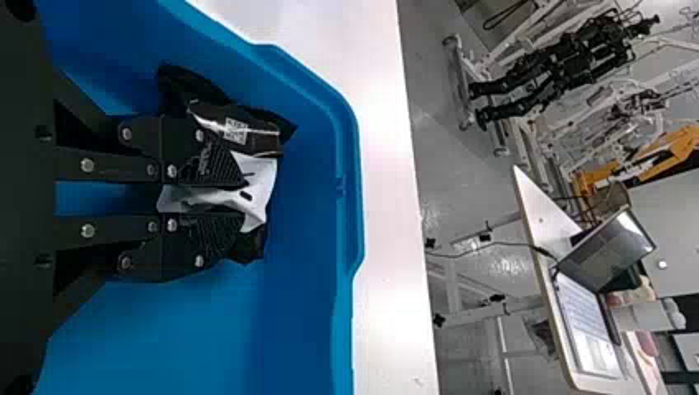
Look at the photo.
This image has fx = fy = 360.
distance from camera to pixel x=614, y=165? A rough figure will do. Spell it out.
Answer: Five hundred thirty-eight centimetres.
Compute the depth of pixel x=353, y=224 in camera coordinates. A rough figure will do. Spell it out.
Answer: Twenty-two centimetres.
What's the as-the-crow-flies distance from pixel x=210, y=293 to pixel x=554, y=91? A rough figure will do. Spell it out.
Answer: Three hundred thirty-three centimetres.
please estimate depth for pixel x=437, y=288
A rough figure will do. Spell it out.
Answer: One hundred eighty-eight centimetres.
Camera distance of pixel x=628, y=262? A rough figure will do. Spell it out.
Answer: One hundred six centimetres.
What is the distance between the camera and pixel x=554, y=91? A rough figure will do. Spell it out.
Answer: Two hundred ninety-one centimetres.
